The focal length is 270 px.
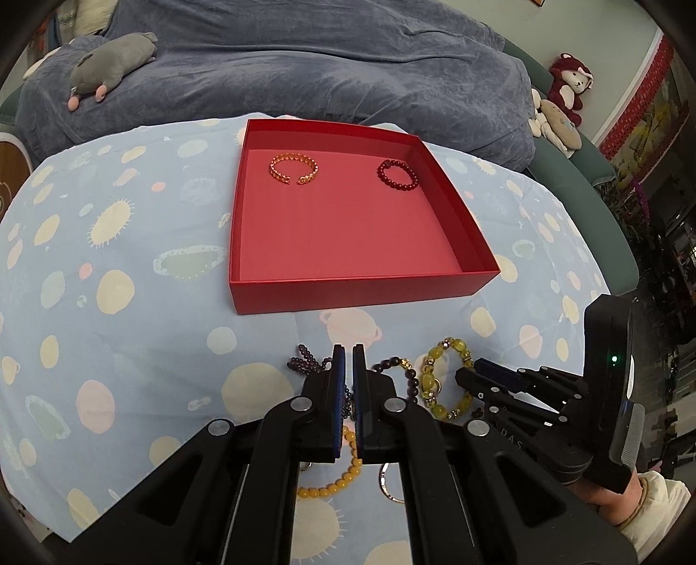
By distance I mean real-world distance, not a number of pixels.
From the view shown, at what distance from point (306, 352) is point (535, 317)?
0.956 feet

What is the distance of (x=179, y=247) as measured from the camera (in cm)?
21.5

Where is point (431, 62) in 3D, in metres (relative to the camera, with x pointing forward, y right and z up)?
(0.864, 0.375, 0.999)

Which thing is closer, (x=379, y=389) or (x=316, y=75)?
(x=379, y=389)

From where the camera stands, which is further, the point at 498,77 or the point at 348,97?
the point at 498,77

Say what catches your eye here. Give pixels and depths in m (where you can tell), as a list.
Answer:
- amber bead bracelet (344, 478)
- gold open bangle (294, 168)
- purple bead strand (305, 361)
- dark red bead bracelet (397, 175)
- blue-grey blanket (305, 65): 0.662 m
- yellow-green bead bracelet (435, 383)

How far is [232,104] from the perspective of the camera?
1.974 ft

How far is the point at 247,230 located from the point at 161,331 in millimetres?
125

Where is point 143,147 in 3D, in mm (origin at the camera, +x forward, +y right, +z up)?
(271, -303, 199)

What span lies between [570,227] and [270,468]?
73.7 centimetres

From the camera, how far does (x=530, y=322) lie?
0.28m

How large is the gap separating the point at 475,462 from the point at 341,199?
28.6 cm

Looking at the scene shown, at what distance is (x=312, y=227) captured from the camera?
0.870ft

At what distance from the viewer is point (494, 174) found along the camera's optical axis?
1.522ft

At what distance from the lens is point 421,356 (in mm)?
223

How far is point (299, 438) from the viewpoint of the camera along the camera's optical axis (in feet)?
0.22

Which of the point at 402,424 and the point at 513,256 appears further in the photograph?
the point at 513,256

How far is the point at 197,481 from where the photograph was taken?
42 millimetres
